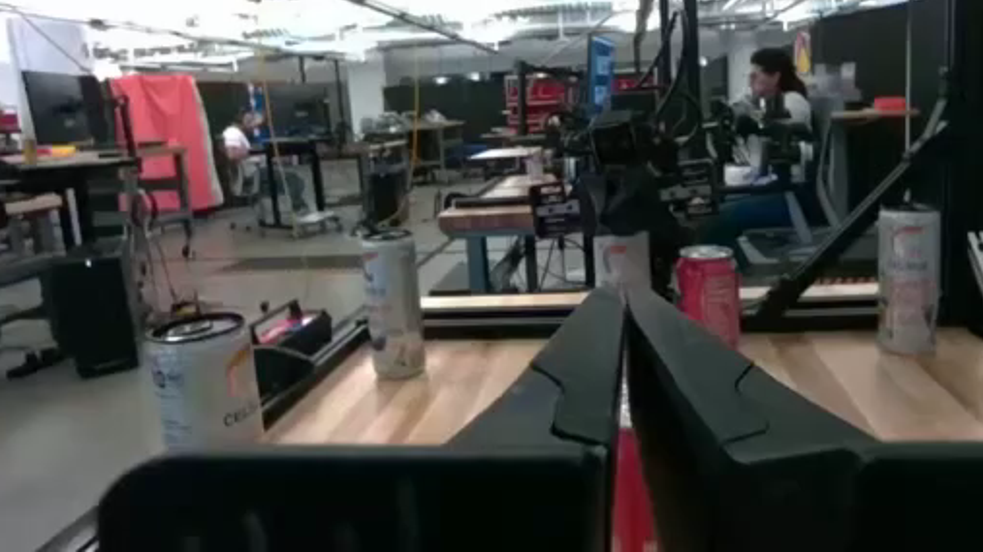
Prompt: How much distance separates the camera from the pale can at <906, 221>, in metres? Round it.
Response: It's 0.63 metres away.

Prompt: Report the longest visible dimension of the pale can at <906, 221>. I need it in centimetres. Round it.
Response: 16 centimetres end to end.

